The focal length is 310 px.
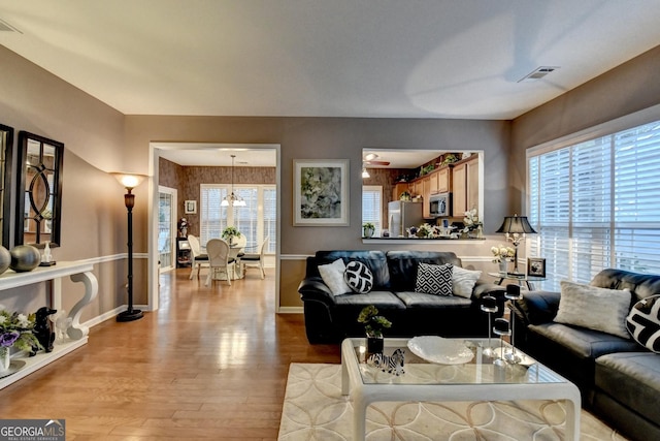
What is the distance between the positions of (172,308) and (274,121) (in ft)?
9.94

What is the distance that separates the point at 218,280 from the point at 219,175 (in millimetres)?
2969

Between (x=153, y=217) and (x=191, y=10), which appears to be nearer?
(x=191, y=10)

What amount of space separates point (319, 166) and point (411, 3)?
8.15 ft

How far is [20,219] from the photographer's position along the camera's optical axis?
2779mm

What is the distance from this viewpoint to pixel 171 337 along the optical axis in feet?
11.2

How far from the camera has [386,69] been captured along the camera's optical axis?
2.99 metres

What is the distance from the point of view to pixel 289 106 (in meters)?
3.98

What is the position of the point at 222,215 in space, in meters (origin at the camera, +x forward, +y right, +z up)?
(8.19, -2.82, 0.14)

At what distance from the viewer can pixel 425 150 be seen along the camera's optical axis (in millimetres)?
4445

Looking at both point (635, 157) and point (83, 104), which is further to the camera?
point (83, 104)

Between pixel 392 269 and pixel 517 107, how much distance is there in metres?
2.58

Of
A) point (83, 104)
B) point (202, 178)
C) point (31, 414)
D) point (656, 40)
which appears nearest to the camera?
point (31, 414)

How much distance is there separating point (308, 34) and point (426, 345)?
2.49m

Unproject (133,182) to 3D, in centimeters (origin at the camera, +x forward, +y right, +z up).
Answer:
(393, -247, 48)

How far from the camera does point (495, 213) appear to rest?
14.6 ft

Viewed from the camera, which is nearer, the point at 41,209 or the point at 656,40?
the point at 656,40

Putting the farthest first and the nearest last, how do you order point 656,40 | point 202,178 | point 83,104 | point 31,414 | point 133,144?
point 202,178 → point 133,144 → point 83,104 → point 656,40 → point 31,414

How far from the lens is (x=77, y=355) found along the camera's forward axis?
293 cm

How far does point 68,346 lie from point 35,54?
2688 millimetres

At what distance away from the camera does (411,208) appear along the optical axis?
7.11 m

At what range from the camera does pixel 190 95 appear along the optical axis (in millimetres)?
3621

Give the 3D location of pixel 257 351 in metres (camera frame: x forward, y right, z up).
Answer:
(3.07, -0.71, -1.29)
